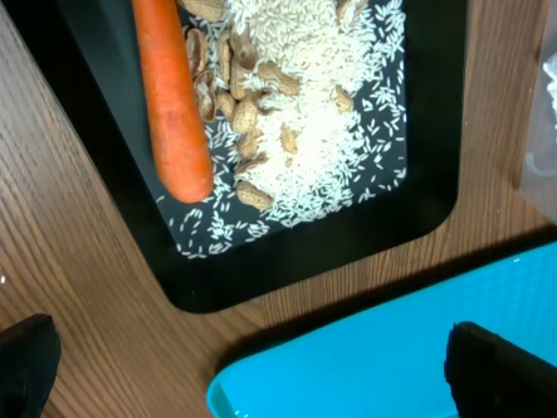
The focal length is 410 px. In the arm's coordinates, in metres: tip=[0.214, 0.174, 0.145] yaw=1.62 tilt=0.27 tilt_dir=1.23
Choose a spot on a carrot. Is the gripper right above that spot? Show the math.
Carrot: pixel (181, 152)
Where the gripper would land: (189, 127)
Error right in the picture ≈ -0.006 m
Error up in the picture ≈ -0.013 m
Picture right, in the arm's axes = (cos(yaw), sin(yaw)) = (cos(1.62), sin(1.62)) = (-0.049, 0.999)
Picture up, in the arm's axes = (-sin(yaw), cos(yaw)) = (-0.999, -0.049)
Move = error right × picture right + error up × picture up = -0.006 × (-0.049, 0.999) + (-0.013) × (-0.999, -0.049) = (0.013, -0.005) m
New position = tip + move = (0.214, 0.174) + (0.013, -0.005) = (0.227, 0.169) m
Distance to move = √(0.013² + (-0.005)²) = 0.014 m
Lined up (within 0.02 m)? 0.014 < 0.02, so yes
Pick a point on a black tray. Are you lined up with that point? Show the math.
Black tray: pixel (211, 283)
Where the gripper would land: (189, 127)
Error right in the picture ≈ 0.006 m
Error up in the picture ≈ -0.114 m
Picture right, in the arm's axes = (cos(yaw), sin(yaw)) = (cos(1.62), sin(1.62)) = (-0.049, 0.999)
Picture up, in the arm's axes = (-sin(yaw), cos(yaw)) = (-0.999, -0.049)
Move = error right × picture right + error up × picture up = 0.006 × (-0.049, 0.999) + (-0.114) × (-0.999, -0.049) = (0.114, 0.012) m
New position = tip + move = (0.214, 0.174) + (0.114, 0.012) = (0.328, 0.186) m
Distance to move = √(0.114² + 0.012²) = 0.115 m
Lined up (within 0.02 m)? 0.115 ≥ 0.02, so no
